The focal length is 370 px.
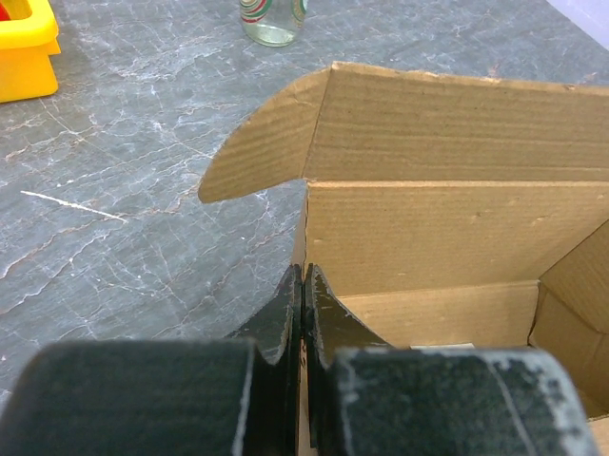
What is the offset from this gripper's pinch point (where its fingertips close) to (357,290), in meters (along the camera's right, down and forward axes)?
(0.028, 0.015, 0.058)

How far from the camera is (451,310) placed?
0.757 feet

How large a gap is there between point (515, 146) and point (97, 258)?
0.748ft

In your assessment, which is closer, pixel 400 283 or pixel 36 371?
pixel 36 371

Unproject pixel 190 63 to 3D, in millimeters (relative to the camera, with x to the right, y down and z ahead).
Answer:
(-109, -151, 338)

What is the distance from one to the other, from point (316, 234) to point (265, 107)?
0.239 feet

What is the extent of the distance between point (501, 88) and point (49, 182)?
267 millimetres

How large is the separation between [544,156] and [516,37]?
489 mm

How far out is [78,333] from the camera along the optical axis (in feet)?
0.662

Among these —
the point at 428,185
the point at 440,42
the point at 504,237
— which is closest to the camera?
the point at 428,185

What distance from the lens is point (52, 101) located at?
0.281 meters

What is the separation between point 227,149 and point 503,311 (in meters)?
0.217

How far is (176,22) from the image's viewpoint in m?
0.365

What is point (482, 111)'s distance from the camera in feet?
0.365

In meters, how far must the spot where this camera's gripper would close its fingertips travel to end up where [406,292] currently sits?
0.094

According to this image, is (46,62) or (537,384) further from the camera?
(46,62)

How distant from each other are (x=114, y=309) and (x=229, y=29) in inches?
11.81

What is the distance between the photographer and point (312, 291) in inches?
4.58

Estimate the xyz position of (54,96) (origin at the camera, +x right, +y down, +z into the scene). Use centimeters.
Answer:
(-19.6, -10.2, 28.3)

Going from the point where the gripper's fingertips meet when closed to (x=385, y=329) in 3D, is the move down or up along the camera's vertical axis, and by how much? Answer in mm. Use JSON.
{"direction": "down", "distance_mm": 40}

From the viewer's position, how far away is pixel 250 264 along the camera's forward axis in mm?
246

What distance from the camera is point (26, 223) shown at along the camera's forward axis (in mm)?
227

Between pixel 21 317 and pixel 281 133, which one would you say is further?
pixel 21 317

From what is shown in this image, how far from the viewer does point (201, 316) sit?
0.726 feet

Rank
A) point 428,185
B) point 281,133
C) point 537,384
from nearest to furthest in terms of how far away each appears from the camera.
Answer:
point 537,384 → point 281,133 → point 428,185

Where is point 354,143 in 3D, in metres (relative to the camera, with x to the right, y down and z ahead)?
(0.014, -0.027, 0.118)

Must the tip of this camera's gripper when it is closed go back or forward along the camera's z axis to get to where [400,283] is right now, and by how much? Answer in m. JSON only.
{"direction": "forward", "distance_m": 0.061}
